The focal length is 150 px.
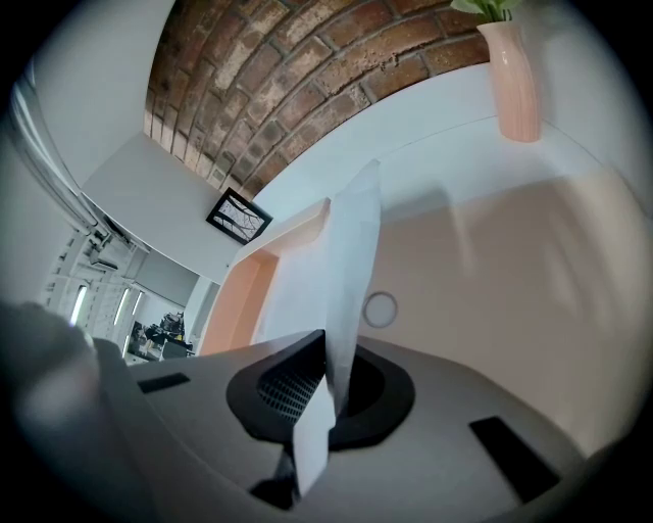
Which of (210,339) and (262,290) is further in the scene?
(262,290)

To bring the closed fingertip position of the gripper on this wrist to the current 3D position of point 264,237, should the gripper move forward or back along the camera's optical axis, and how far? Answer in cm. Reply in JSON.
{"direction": "forward", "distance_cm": 8.7}

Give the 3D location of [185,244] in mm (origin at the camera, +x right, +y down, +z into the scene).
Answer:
(-364, -31, 315)

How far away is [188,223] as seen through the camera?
1.069 feet

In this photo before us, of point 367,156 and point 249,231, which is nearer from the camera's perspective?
point 367,156

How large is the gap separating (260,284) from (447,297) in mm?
248

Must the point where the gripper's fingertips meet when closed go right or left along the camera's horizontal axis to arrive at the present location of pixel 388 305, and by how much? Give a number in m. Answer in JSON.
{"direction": "right", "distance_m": 0.055}

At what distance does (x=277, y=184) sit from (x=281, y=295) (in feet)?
0.89

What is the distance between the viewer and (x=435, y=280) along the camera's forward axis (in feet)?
0.32

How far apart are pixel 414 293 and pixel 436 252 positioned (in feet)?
0.12

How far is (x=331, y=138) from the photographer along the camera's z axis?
23.0cm

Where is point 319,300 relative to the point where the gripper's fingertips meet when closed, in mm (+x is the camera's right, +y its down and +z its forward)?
(0, -7, 49)

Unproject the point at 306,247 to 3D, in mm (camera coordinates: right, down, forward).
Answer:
(-27, -12, 210)

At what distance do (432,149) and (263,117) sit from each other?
0.35 metres

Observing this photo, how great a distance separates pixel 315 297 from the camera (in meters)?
0.16

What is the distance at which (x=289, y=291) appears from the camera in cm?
19.9

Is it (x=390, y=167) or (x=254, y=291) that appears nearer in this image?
(x=390, y=167)

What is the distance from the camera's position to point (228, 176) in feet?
1.41

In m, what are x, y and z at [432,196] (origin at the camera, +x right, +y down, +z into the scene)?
(0.108, -0.061, 0.134)

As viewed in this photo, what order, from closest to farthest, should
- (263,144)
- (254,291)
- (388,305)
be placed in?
(388,305), (254,291), (263,144)

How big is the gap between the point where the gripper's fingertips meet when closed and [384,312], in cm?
5.3

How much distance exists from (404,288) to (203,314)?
1036 mm

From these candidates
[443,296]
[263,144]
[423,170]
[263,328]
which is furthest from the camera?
[263,144]

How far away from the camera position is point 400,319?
0.10 m

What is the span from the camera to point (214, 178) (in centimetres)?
44.3

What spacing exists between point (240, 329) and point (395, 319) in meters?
0.22

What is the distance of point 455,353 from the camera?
67 millimetres
